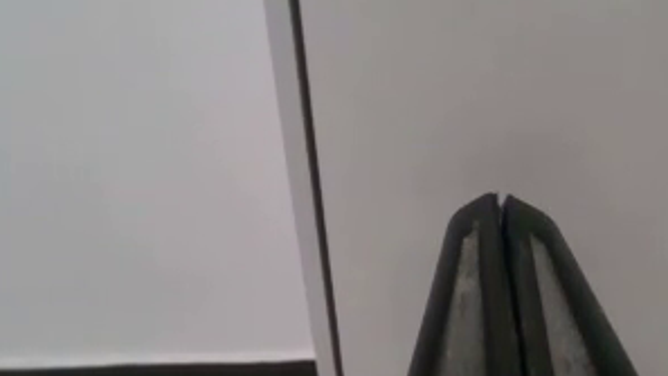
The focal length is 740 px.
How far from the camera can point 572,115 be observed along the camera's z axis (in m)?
0.27

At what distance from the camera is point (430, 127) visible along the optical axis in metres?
0.27

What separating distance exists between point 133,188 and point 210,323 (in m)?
0.15

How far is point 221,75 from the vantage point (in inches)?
21.98

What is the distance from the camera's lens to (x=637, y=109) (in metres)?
0.27

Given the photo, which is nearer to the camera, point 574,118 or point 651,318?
point 574,118

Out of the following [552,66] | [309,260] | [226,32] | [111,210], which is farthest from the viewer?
[111,210]

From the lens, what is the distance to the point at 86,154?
23.84 inches

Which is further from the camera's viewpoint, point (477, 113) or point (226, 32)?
point (226, 32)

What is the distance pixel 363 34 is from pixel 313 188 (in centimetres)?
6.2

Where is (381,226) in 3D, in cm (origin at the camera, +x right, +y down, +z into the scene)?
(1.9, 1.6, 29.6)

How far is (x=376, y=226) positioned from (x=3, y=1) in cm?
37.0

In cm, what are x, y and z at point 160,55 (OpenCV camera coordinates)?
(-12.0, -9.2, 55.4)

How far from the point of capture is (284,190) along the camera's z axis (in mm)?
608

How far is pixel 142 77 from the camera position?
56.6cm

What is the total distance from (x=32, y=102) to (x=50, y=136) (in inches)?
1.12

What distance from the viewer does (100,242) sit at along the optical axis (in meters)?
0.65

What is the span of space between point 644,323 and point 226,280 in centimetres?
41.5

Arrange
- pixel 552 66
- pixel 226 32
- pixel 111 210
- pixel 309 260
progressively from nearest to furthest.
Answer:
pixel 552 66 < pixel 309 260 < pixel 226 32 < pixel 111 210

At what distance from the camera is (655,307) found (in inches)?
12.61

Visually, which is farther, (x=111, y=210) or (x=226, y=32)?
(x=111, y=210)

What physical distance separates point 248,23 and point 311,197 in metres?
0.28

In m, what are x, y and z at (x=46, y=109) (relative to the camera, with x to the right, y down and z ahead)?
(-0.209, -0.056, 0.587)
